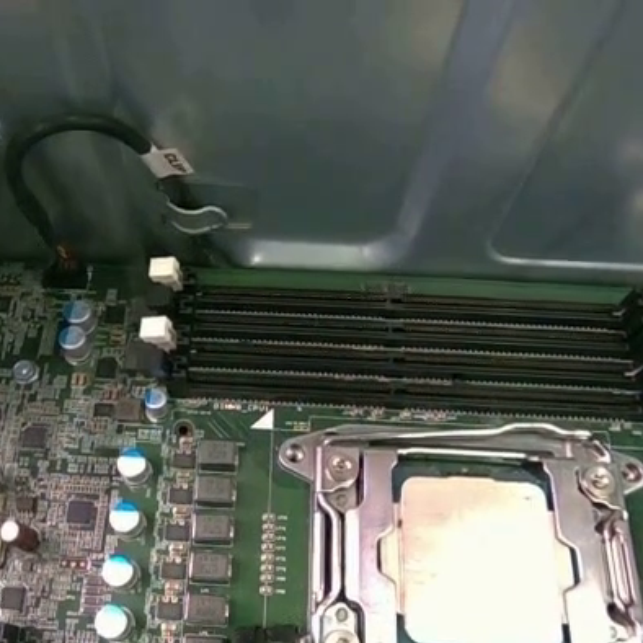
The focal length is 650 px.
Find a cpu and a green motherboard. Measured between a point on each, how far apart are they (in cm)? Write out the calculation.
Cpu: pixel (482, 563), depth ≈ 16.5 cm
Green motherboard: pixel (66, 474), depth ≈ 18.5 cm
Difference across the image ≈ 11.3 cm
Depth difference = 18.5 − 16.5 = 2.0 cm
Straight-line distance = √(difference across the image² + depth difference²) = √(11.3² + 2.0²) = 11.5 cm
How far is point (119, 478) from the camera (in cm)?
18.3
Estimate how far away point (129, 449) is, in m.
0.179
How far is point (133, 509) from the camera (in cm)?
17.1
